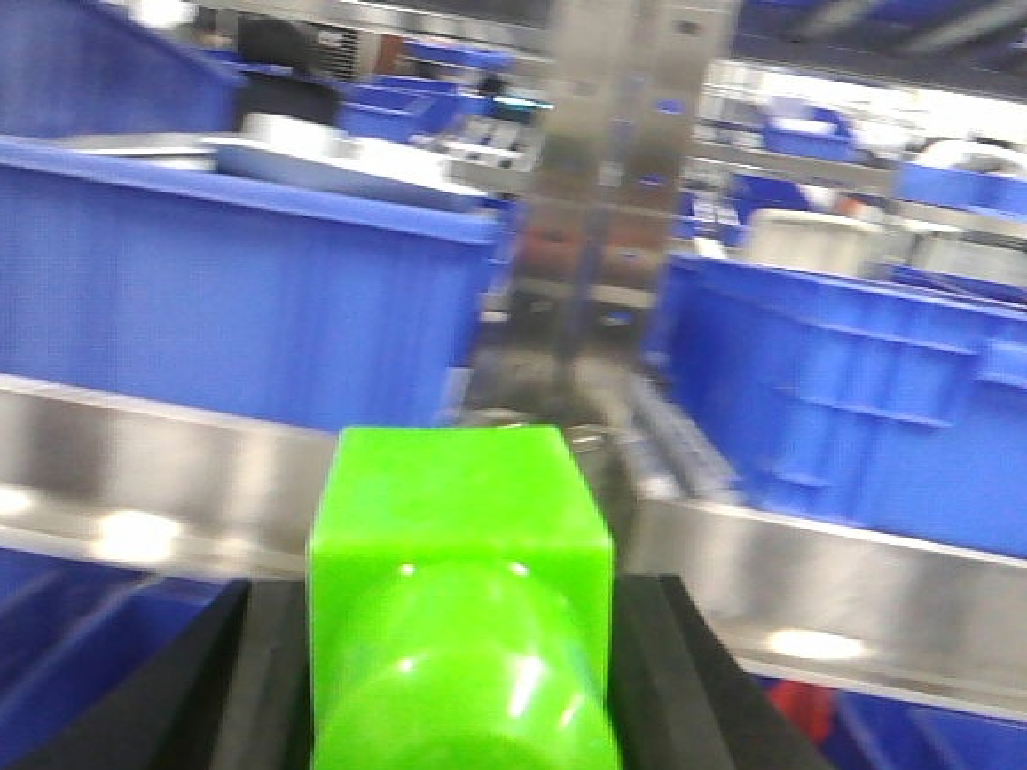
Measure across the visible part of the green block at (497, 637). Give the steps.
Actual size: about 3.3 cm
Endpoints: (310, 641), (611, 636)
Apparent size = sqrt((611 - 310)^2 + (641 - 636)^2) = 301 px
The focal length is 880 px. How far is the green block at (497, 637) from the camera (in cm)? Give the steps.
Depth = focal length * actual size / apparent size = 880 * 3.3 / 301 = 9.6 cm
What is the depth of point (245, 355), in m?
0.546
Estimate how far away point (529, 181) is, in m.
0.633
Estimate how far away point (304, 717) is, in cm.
9.6
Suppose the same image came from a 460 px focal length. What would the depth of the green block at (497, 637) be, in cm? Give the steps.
Depth = focal length * actual size / apparent size = 460 * 3.3 / 301 = 5.0 cm
